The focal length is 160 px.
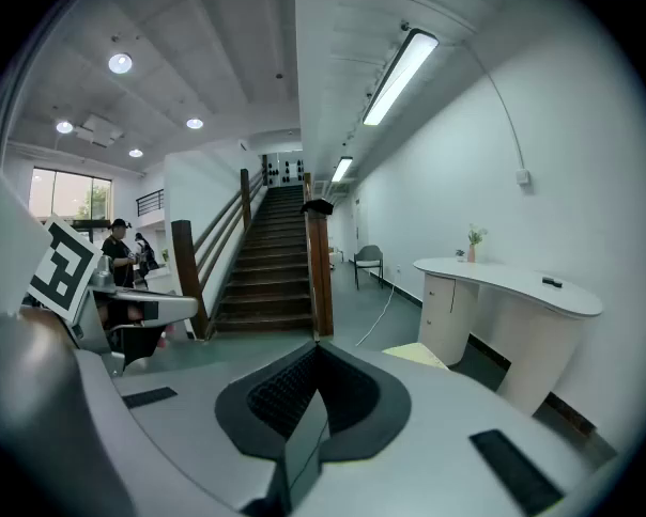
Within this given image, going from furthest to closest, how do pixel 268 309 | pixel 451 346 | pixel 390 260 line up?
pixel 390 260, pixel 268 309, pixel 451 346

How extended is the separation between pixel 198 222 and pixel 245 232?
4.381ft

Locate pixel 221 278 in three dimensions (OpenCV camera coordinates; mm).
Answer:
(-1450, 280, 2075)

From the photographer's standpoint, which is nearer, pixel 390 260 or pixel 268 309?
pixel 268 309

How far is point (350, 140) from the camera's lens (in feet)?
7.887

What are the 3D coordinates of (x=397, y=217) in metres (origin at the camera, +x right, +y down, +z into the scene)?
(1.133, -0.631, 2.300)

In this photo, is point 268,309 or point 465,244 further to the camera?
point 268,309

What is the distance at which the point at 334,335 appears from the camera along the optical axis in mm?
1527

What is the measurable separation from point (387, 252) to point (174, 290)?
3.100 meters

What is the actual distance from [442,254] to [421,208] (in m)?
0.609

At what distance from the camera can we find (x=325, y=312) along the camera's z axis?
149.4 cm

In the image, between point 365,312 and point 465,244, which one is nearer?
point 465,244

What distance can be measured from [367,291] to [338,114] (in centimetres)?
268.7

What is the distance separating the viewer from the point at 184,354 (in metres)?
1.164

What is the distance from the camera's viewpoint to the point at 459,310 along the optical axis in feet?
2.705

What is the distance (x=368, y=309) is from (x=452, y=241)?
1.276 m

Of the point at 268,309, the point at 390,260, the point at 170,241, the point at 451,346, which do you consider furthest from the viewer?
the point at 390,260

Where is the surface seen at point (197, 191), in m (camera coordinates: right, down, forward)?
(-1.594, -0.862, 1.656)

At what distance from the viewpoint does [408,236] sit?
2.073 m

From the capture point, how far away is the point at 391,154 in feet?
7.011

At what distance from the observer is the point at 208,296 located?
168.4 cm

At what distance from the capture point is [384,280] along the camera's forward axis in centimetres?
290.3

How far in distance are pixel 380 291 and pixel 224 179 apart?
10.798 feet
